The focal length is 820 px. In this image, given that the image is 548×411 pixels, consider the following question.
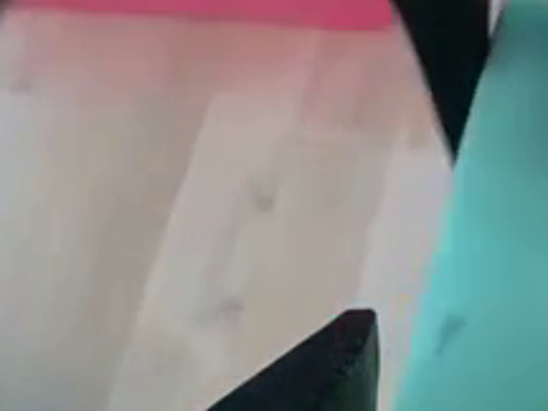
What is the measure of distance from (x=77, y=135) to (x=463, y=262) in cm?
32.2

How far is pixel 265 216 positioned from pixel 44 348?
0.354 feet

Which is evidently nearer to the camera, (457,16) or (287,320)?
(457,16)

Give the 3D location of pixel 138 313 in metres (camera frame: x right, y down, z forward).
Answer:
(-0.055, 0.046, 0.372)

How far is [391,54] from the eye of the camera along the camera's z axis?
1.265ft

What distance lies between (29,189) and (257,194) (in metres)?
0.113

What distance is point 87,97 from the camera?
0.432m

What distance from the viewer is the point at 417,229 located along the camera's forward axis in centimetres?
34.5

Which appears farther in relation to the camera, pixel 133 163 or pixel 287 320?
pixel 133 163

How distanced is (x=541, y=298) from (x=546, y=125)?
38 millimetres

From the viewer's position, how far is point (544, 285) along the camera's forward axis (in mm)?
124

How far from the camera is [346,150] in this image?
0.372 meters

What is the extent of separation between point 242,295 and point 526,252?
0.784 feet

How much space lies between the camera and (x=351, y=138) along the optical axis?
374mm

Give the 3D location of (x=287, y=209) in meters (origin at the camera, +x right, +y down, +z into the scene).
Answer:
(0.008, 0.002, 0.369)

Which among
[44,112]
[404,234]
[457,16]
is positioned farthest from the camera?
[44,112]

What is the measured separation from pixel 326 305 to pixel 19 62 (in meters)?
0.219

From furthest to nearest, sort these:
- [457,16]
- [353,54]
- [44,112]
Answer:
[44,112]
[353,54]
[457,16]

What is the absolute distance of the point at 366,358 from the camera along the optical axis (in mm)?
94

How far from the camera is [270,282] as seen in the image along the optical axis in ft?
1.173

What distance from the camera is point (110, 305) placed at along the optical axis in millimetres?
379

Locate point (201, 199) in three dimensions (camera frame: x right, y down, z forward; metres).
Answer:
(-0.030, -0.003, 0.386)

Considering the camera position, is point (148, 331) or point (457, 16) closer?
point (457, 16)
